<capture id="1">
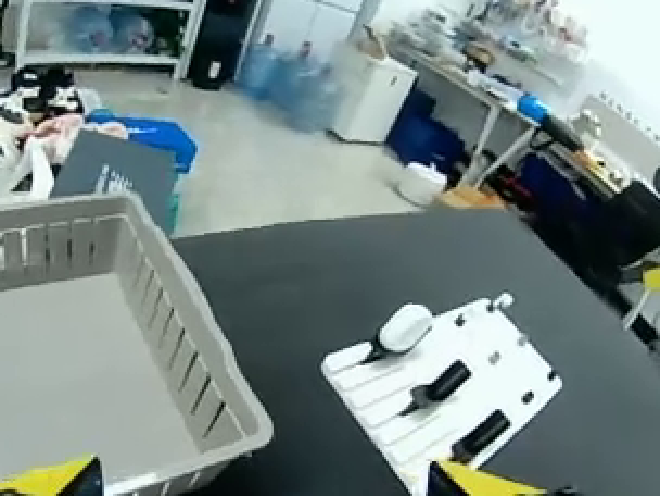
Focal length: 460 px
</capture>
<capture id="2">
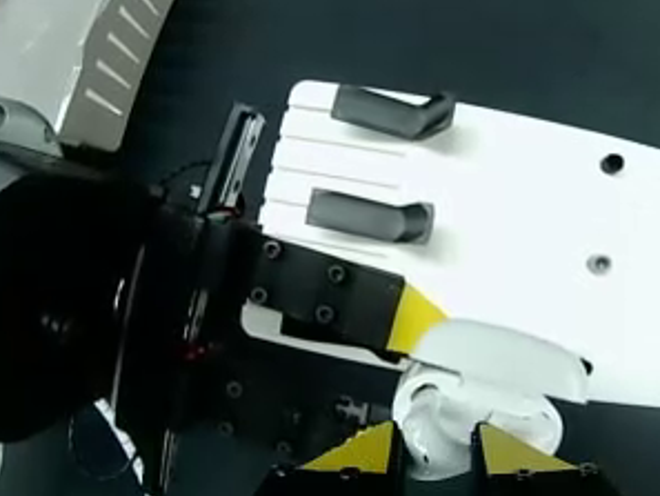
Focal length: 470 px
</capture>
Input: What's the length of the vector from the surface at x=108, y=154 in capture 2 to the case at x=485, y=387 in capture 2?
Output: Just about 31.8 centimetres.
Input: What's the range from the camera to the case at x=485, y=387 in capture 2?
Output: That's 11.8 centimetres.
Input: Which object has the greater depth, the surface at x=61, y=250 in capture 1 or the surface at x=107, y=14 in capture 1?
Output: The surface at x=107, y=14 in capture 1 is the more distant one.
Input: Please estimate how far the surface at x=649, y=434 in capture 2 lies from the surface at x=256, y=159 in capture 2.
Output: Approximately 30.7 centimetres.
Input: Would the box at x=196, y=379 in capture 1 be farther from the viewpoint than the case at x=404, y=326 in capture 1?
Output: No
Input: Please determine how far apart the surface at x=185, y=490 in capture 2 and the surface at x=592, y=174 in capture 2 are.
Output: Roughly 34.3 centimetres.
